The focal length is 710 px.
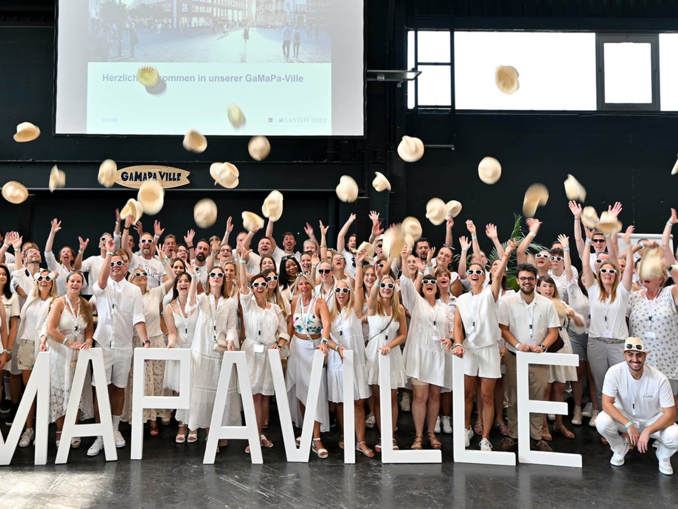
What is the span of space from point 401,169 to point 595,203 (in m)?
3.49

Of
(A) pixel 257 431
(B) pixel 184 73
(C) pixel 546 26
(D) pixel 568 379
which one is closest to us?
(A) pixel 257 431

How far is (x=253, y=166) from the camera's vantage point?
450 inches

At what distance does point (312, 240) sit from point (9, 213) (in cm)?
588

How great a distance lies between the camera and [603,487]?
5401 mm

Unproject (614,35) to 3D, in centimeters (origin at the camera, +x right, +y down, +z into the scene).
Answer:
(470, -379, 1293)

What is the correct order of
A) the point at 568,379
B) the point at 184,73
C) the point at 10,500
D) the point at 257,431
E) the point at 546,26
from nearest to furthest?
the point at 10,500 → the point at 257,431 → the point at 568,379 → the point at 184,73 → the point at 546,26

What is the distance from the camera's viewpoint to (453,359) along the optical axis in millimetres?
6089

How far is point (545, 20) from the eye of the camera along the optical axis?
12.8 m

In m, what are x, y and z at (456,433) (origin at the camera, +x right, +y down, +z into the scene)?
(0.92, 1.44, 5.91)

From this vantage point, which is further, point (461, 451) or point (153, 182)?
point (153, 182)

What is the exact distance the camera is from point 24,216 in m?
11.6

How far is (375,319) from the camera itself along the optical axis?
6015 millimetres

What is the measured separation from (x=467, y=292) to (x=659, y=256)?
1.63m

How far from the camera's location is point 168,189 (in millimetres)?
11617

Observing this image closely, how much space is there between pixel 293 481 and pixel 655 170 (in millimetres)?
10141

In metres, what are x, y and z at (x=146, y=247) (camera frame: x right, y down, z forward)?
(-2.20, -0.08, 7.92)

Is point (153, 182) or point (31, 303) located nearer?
point (31, 303)

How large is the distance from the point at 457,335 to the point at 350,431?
122 centimetres

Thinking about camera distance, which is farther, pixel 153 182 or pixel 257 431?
pixel 153 182

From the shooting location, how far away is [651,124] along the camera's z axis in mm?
12989

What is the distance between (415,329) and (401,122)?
651cm

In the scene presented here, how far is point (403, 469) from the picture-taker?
559cm
